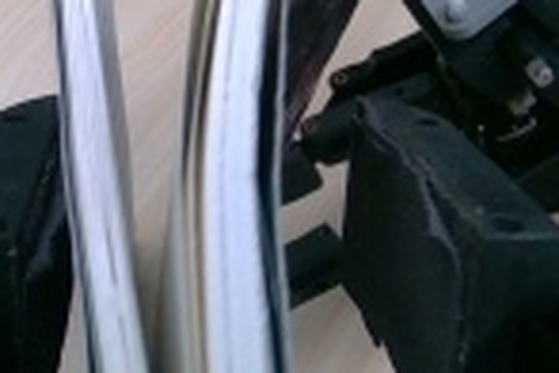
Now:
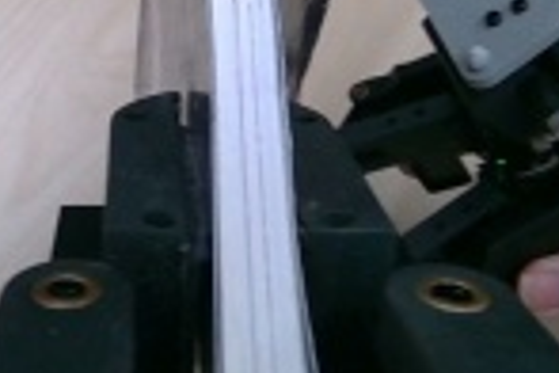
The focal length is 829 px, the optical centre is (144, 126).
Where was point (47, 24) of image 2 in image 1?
[26, 36]
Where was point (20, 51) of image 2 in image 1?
[0, 60]
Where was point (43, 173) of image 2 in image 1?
hidden
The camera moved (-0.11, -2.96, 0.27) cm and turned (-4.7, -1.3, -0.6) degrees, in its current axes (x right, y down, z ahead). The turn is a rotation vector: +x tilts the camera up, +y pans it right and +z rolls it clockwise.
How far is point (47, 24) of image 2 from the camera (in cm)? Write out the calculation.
Match in image 1: (26, 36)
Lens distortion: small
With the camera's turn undone = (26, 36) rotated by (4.7, 1.3, 0.6) degrees = (45, -34)
Shift in y = -34 − 24 = -58 px
Pixels from centre = -34 − 126 = -160 px
Depth = (focal length × move down − pixels from centre × move ahead) ÷ shift = (829 × (-2.96) − (-160) × 0.27) ÷ (-58) = (-2453.84 − (-43.2)) ÷ (-58) = -2410.64 ÷ (-58) = 41.6 cm
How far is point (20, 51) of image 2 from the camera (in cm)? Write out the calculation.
Match in image 1: (0, 60)
Lens distortion: small
With the camera's turn undone = (0, 60) rotated by (4.7, 1.3, 0.6) degrees = (19, -10)
Shift in y = -10 − 51 = -61 px
Pixels from centre = -10 − 126 = -136 px
Depth = (focal length × move down − pixels from centre × move ahead) ÷ shift = (829 × (-2.96) − (-136) × 0.27) ÷ (-61) = (-2453.84 − (-36.72)) ÷ (-61) = -2417.12 ÷ (-61) = 39.6 cm
